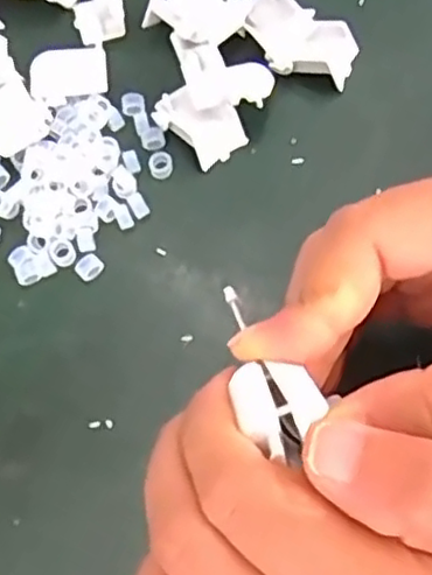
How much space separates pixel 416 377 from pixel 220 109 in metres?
0.147

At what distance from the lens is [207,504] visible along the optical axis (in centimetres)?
16.9

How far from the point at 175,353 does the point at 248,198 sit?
0.066 metres

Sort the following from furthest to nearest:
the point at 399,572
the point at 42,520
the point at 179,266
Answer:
the point at 179,266
the point at 42,520
the point at 399,572

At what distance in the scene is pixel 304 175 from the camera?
285 mm

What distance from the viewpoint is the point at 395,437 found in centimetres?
16.9

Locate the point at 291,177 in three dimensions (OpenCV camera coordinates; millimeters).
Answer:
(29, -42, 286)

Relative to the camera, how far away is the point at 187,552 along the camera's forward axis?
17.0 centimetres

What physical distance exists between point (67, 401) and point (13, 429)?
0.020 metres

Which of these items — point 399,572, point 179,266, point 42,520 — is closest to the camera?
point 399,572

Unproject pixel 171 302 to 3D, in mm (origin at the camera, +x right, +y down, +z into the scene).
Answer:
(-16, 5, 270)

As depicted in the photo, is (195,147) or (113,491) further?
(195,147)

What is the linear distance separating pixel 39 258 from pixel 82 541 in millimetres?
98

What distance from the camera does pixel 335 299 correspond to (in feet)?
0.582

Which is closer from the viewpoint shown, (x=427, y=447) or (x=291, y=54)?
(x=427, y=447)

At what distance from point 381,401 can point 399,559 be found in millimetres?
35

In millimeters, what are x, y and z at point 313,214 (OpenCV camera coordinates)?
(37, -28, 281)

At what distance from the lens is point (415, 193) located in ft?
0.605

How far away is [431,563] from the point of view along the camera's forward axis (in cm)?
16.5

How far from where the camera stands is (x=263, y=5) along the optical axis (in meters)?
0.300

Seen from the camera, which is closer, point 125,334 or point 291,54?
point 125,334

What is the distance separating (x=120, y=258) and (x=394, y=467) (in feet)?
0.468

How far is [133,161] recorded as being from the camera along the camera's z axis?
286mm
